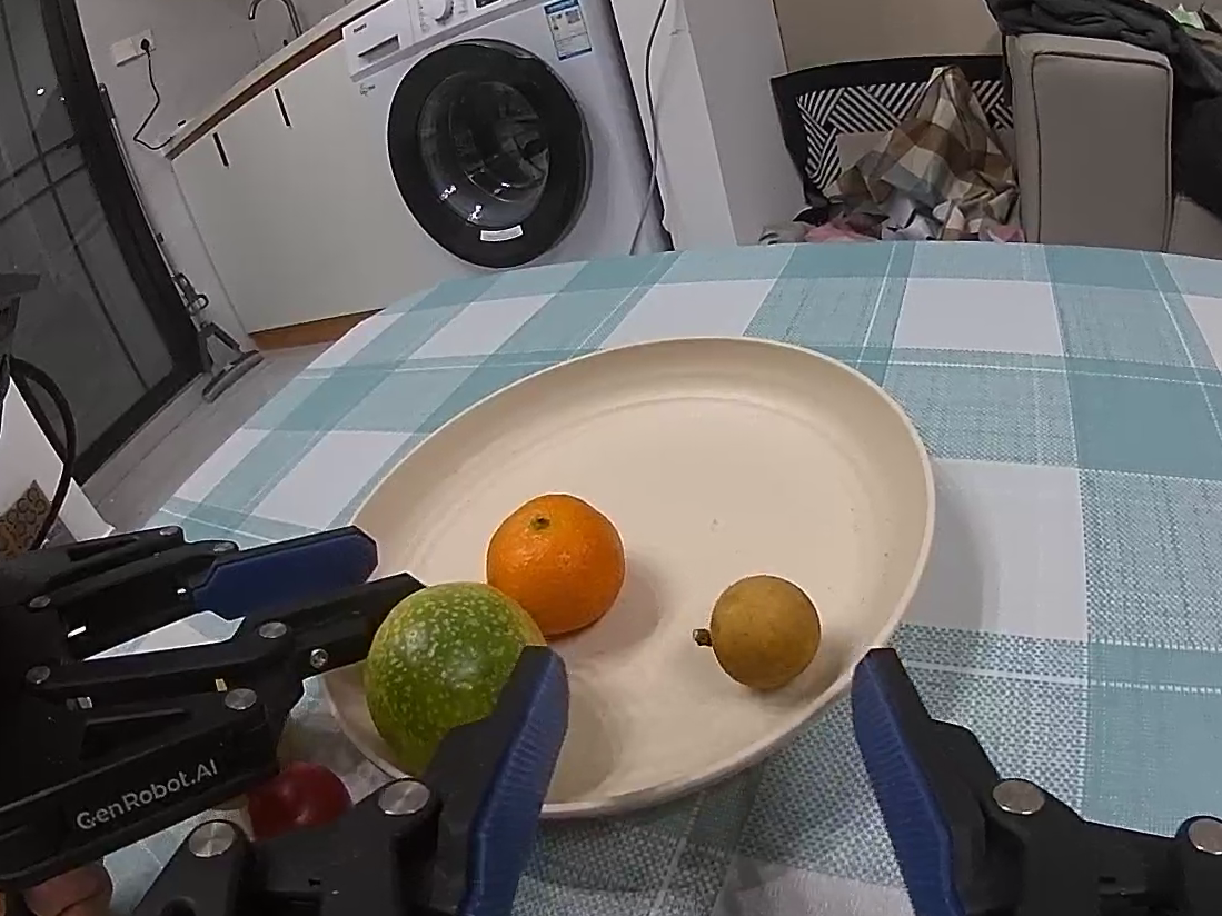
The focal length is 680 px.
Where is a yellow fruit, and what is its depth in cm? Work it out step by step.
Location: (761, 631)
Endpoints: (724, 670), (803, 592)
Apparent size = √((803 - 724)² + (670 - 592)²) = 111 px
Physical size ≈ 2.6 cm
Depth = focal length × physical size / apparent size = 680 × 2.6 / 111 = 15.9 cm
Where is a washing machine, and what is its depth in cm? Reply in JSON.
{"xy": [488, 75], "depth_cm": 101.8}
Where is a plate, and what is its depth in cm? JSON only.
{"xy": [729, 460], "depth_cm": 24.2}
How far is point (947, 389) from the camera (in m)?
0.257
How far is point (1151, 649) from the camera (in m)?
0.152
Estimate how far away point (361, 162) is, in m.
1.374
